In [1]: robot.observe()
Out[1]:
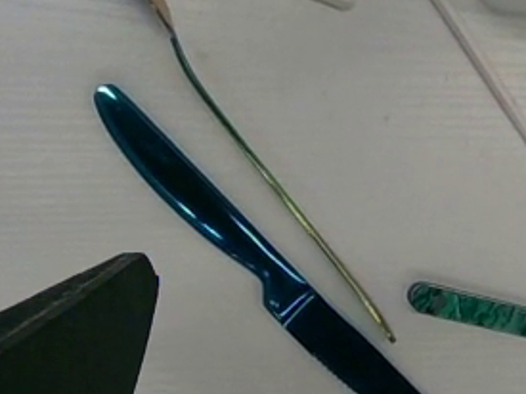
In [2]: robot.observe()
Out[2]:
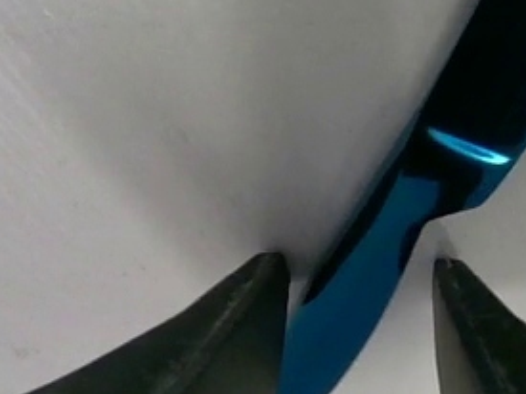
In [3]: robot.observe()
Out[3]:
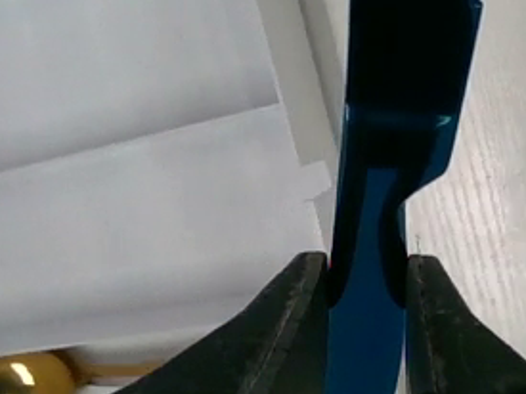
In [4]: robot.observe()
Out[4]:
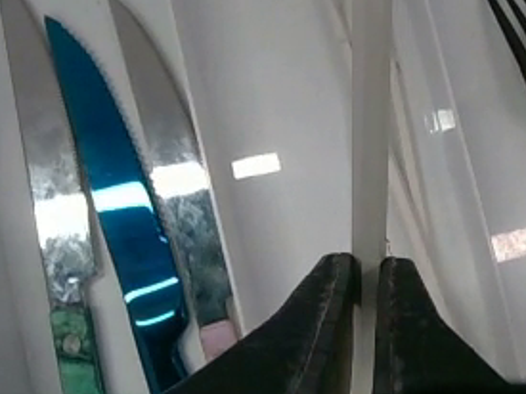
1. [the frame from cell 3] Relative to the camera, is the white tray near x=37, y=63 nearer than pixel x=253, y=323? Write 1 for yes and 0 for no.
0
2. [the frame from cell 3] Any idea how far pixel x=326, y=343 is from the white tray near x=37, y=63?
26.8cm
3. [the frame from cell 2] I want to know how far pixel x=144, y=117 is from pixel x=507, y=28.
6.2cm
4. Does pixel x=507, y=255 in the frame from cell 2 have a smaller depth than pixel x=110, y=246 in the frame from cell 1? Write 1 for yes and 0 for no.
1
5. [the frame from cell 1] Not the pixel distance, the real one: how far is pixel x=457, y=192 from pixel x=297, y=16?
9.8cm
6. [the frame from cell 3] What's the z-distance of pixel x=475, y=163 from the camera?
28.5cm
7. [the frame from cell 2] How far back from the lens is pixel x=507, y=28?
10.5cm
